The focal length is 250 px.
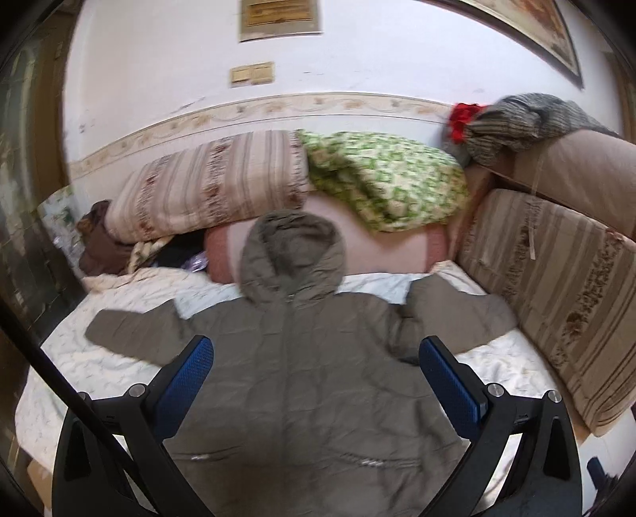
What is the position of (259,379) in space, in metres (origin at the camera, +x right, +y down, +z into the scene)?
(-0.108, 0.212, 0.417)

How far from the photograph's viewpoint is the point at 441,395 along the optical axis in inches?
3.12

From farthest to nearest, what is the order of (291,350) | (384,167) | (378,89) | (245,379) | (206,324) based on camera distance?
(378,89)
(384,167)
(206,324)
(291,350)
(245,379)

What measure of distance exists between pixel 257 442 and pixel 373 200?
2.160 ft

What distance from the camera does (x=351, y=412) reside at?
343mm

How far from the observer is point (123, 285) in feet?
2.266

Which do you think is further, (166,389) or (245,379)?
(245,379)

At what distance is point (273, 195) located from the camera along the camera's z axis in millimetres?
708

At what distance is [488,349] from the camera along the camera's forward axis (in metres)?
0.448

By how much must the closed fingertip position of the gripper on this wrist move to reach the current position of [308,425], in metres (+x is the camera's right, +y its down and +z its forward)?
(-0.013, 0.215, 0.198)

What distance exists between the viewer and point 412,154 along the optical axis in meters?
0.678

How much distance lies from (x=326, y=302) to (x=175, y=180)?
653mm

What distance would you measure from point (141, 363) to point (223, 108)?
0.938 m

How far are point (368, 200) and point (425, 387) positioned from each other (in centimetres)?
53.6

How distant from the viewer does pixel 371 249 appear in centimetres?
76.1

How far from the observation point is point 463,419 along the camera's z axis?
6.0 cm

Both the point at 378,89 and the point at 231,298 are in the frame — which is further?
the point at 378,89

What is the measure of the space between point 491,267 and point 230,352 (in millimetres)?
760

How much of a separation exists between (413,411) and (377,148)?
2.228 ft

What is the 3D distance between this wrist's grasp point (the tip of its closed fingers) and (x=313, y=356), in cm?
37.7

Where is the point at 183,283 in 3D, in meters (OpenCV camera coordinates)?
(-0.446, 0.057, 0.731)

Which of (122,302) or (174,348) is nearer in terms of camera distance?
(174,348)

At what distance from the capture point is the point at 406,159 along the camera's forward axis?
0.660 metres

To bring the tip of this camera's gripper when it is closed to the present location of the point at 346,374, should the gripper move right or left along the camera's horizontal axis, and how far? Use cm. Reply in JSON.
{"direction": "right", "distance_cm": 5.5}

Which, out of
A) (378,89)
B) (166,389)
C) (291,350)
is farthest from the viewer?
(378,89)

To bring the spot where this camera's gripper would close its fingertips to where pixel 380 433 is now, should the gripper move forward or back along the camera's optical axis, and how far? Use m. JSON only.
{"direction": "forward", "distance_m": 0.168}

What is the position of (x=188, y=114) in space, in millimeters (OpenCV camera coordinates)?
(-539, -641, 779)
